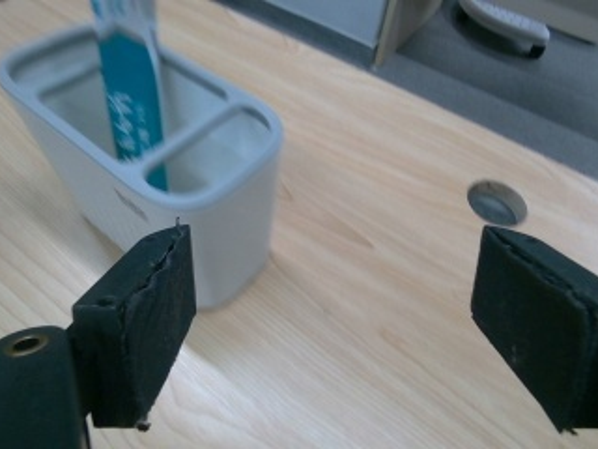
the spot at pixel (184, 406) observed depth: 0.222 m.
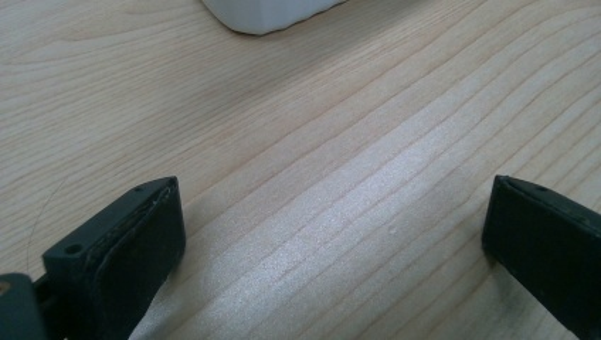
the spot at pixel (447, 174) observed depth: 0.107 m.
